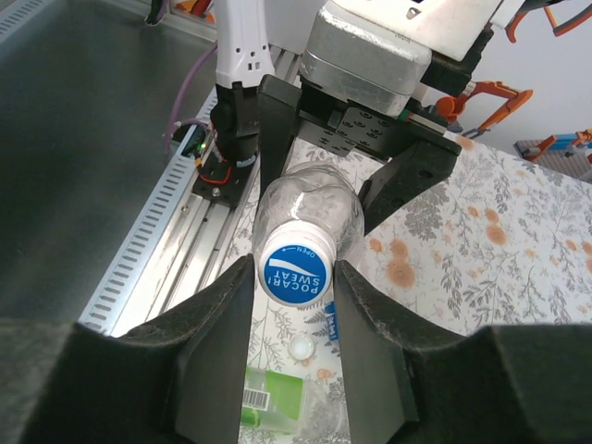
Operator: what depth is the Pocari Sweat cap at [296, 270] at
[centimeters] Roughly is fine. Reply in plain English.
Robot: 14 cm or so.
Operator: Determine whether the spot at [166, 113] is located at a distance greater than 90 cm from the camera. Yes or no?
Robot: No.
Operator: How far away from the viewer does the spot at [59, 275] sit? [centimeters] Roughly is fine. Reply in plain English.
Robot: It's roughly 43 cm from the lens.
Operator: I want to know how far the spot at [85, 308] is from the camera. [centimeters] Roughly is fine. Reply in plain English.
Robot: It's 42 cm away.
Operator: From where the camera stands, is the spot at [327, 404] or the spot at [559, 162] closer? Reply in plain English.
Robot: Pretty sure it's the spot at [327, 404].
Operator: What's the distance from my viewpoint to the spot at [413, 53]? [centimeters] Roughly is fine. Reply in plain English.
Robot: It's about 12 cm away.
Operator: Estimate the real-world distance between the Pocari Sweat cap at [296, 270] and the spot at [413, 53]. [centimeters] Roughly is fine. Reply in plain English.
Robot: The distance is about 9 cm.
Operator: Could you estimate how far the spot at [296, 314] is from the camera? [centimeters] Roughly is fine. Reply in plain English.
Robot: That's 48 cm.
